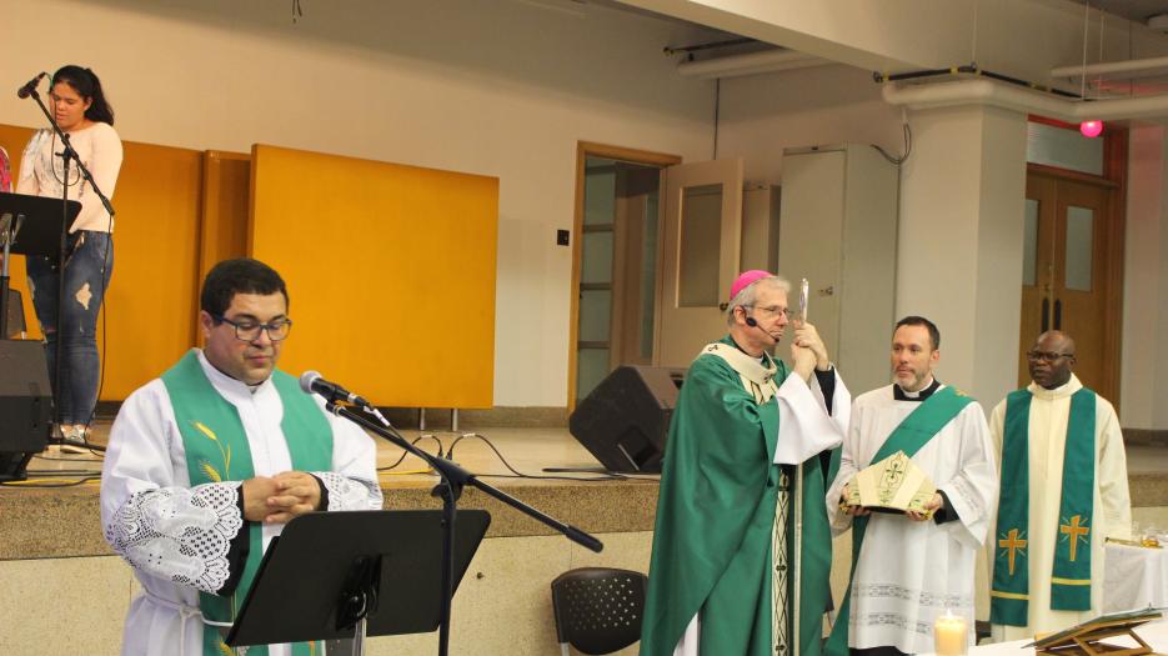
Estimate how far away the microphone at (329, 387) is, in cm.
256.4
